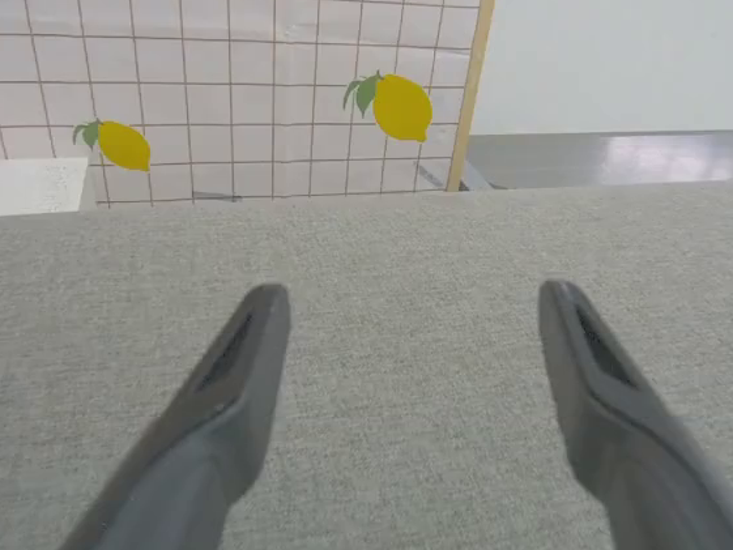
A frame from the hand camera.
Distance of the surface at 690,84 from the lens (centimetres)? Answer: 112.8cm
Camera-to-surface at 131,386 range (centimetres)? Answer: 18.6cm
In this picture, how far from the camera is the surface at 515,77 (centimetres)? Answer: 102.8cm
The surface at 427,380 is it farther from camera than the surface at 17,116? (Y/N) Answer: N
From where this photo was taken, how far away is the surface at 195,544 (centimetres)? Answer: 7.3cm
